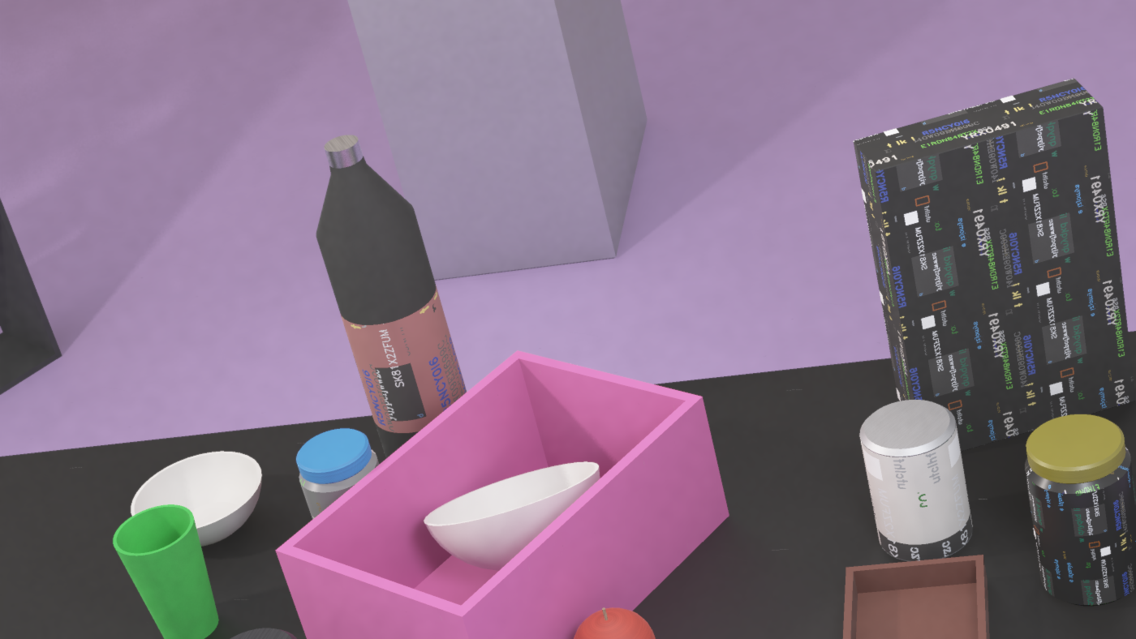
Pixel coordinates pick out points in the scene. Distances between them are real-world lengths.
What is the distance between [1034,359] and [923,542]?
202 millimetres

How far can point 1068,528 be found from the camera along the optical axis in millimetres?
1653

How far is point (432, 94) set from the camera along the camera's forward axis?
11.329 ft

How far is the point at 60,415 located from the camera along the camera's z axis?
3.528 meters

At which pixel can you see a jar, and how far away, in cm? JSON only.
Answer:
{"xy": [1082, 509], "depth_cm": 164.0}

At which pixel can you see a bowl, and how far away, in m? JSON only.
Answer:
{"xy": [510, 526], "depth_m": 1.784}

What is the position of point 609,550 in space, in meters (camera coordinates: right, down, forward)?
(0.033, 0.180, 1.771)

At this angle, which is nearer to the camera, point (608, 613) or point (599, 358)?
point (608, 613)

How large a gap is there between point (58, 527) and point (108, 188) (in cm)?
219.5

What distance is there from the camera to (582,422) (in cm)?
193.4

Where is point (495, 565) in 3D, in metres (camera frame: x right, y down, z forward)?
(-0.058, 0.197, 1.820)

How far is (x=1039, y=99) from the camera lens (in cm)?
179.6

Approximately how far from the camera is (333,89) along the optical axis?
438.3 cm

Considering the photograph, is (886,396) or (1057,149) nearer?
(1057,149)

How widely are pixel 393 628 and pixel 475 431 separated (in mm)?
245

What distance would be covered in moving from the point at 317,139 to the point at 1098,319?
2.535 m

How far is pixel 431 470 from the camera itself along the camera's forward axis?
1.883 meters

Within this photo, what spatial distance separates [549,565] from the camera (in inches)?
67.61

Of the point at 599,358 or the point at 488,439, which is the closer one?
the point at 488,439
